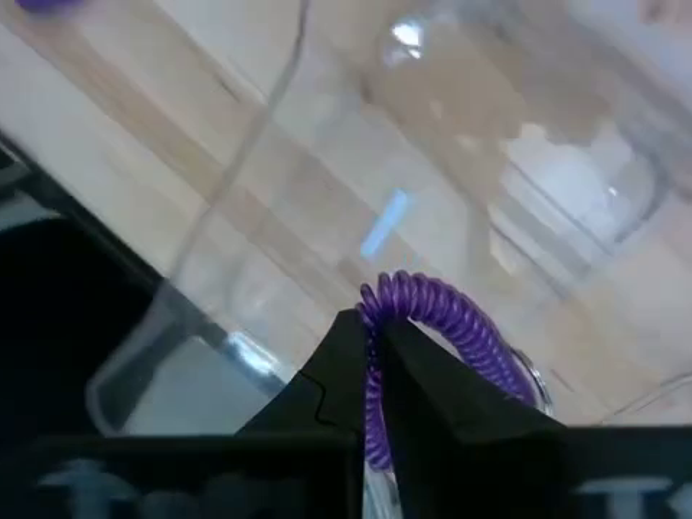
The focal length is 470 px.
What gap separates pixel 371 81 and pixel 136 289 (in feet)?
0.701

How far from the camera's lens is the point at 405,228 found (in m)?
0.252

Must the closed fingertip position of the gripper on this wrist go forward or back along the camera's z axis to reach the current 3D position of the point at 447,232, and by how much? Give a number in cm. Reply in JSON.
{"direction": "forward", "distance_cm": 13.8}

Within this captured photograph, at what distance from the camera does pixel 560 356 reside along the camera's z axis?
264mm

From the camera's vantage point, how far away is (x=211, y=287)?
0.306m

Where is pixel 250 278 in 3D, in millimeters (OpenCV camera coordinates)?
(-60, 12, 294)

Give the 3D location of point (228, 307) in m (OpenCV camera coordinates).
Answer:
(-0.078, 0.032, 0.309)

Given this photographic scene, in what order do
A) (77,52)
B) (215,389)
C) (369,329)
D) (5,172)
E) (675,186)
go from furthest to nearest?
(215,389) > (5,172) > (77,52) > (675,186) > (369,329)

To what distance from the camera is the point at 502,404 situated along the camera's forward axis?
0.065 metres

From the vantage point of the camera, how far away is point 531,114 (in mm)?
212

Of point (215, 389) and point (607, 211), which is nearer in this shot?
point (607, 211)

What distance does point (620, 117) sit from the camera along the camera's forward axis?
203 mm

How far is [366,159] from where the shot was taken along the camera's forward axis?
24.0 centimetres

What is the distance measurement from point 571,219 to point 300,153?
0.457 feet

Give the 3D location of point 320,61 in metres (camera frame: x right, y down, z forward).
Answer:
(-0.012, -0.095, 0.224)

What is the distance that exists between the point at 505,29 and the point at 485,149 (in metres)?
0.051

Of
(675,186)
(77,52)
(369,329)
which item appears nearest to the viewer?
(369,329)

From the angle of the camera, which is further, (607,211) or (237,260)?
(237,260)

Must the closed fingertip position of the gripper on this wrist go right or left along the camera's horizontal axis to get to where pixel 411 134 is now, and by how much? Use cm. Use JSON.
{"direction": "right", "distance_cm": 2.4}

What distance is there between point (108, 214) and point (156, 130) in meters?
0.074

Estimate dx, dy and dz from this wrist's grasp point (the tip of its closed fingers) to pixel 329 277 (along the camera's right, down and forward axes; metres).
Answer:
(-0.018, -0.007, 0.169)

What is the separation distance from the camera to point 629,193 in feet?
0.711

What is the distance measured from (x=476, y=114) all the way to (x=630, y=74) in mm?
63

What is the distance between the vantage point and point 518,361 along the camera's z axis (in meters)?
0.272

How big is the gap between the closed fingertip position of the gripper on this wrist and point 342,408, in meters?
0.047

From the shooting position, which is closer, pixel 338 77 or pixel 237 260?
pixel 338 77

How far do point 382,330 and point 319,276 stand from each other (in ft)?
0.612
